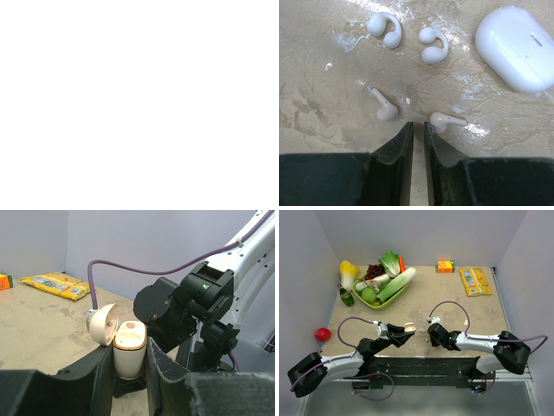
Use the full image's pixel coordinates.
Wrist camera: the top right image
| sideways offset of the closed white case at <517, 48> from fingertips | Right by 7 cm |
